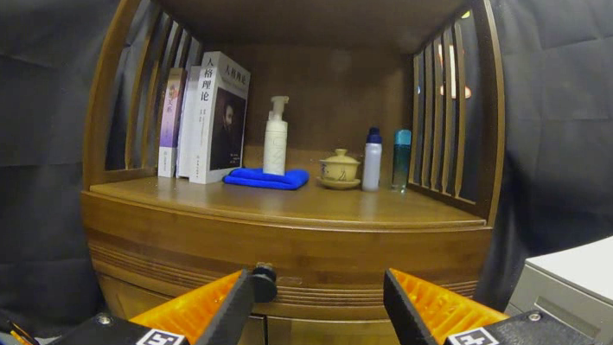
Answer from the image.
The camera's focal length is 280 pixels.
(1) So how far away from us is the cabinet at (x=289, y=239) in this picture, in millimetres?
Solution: ~282 millimeters
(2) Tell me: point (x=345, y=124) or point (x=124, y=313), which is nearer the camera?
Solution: point (x=124, y=313)
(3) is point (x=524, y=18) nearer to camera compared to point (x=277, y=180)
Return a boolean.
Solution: false
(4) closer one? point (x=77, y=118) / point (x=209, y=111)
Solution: point (x=209, y=111)
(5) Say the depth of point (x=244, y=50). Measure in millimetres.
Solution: ~628 millimeters
